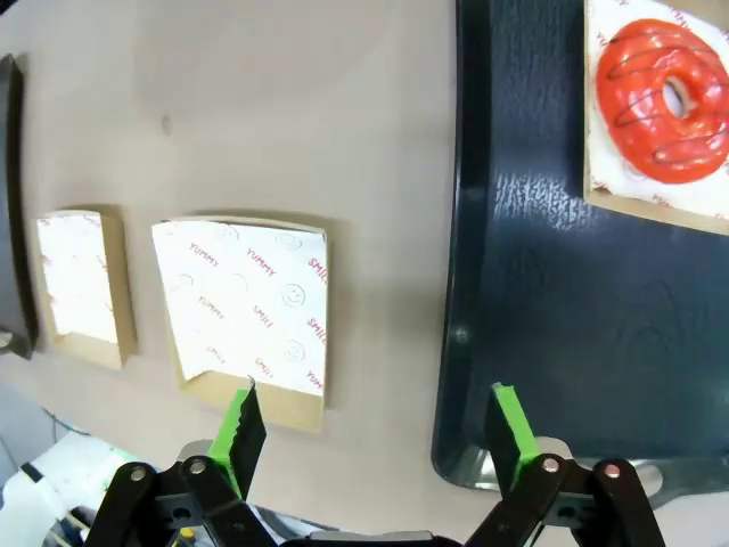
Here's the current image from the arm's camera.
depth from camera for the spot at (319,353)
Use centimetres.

29 centimetres

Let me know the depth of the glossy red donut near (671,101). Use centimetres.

16 centimetres

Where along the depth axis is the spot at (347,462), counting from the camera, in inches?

12 inches

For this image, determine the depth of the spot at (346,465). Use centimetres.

31 centimetres

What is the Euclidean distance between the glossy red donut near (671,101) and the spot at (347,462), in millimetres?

336 millimetres

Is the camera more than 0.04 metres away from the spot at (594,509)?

yes

